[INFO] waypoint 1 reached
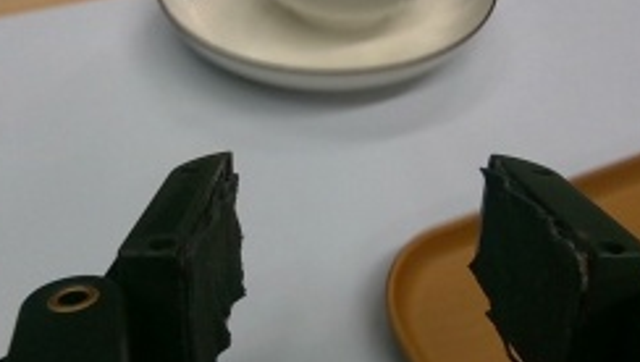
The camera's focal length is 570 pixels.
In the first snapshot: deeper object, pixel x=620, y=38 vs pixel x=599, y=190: pixel x=620, y=38
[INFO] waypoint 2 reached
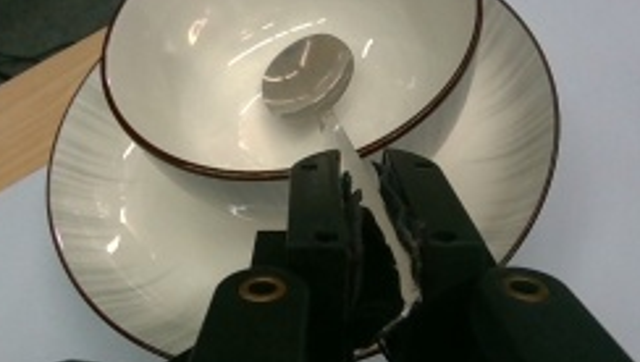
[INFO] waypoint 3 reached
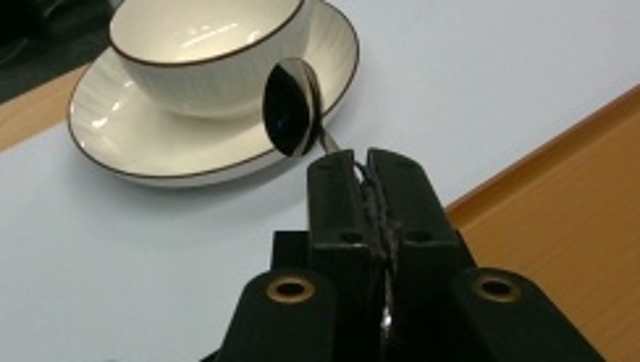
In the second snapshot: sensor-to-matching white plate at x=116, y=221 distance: 20.7 cm
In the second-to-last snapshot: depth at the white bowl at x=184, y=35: 19.8 cm
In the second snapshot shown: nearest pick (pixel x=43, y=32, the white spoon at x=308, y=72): the white spoon at x=308, y=72
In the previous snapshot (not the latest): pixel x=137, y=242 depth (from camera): 20.5 cm
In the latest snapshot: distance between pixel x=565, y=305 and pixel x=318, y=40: 21.8 cm
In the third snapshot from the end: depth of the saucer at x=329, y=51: 29.5 cm
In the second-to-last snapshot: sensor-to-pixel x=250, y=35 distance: 21.2 cm
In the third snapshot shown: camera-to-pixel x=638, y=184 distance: 27.1 cm
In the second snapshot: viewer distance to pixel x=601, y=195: 19.8 cm
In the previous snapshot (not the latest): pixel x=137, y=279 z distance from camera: 19.3 cm
